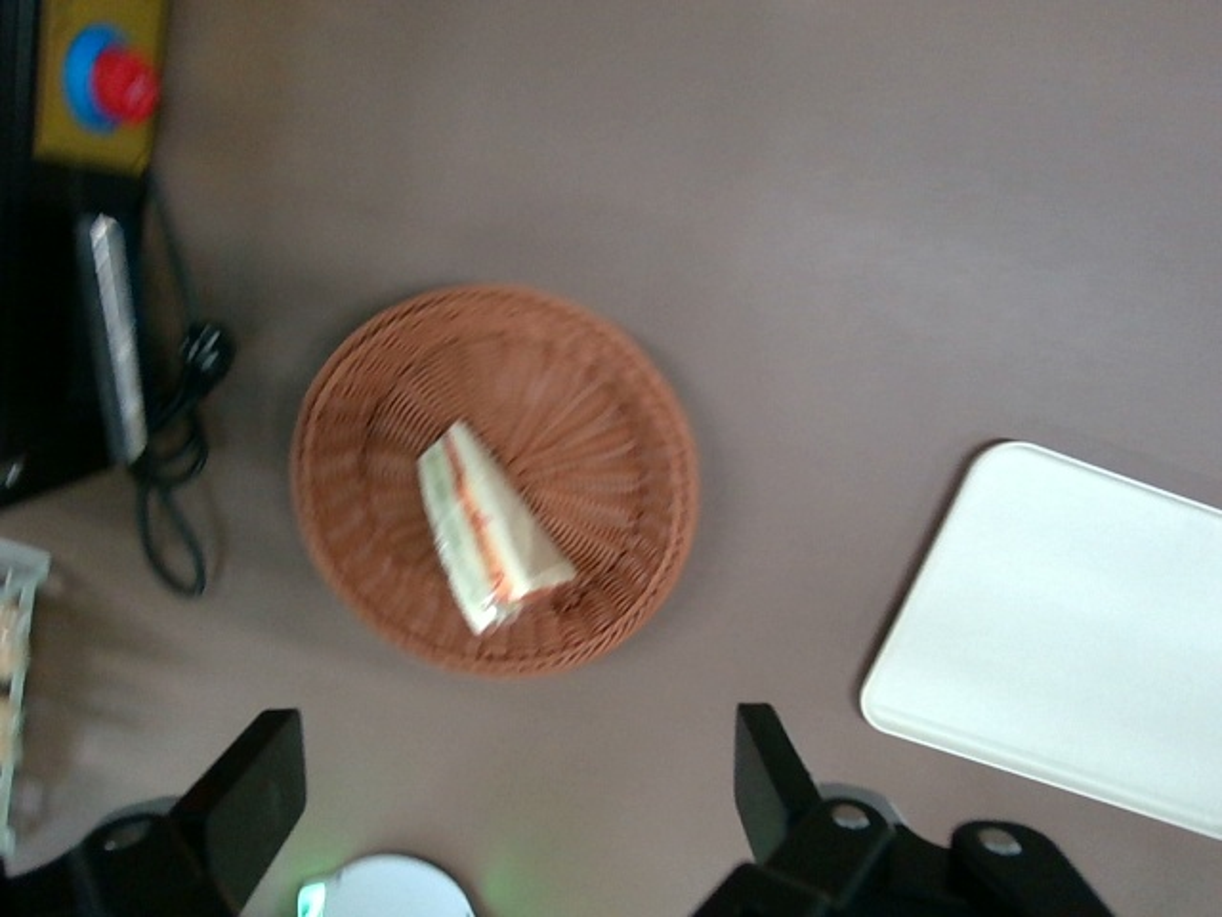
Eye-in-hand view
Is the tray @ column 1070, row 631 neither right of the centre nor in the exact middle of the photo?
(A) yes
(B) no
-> B
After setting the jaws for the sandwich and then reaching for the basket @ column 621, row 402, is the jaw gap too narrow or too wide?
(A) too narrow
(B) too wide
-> A
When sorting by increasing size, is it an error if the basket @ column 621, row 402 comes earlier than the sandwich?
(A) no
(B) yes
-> B
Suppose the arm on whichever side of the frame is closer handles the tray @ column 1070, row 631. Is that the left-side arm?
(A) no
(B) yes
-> A
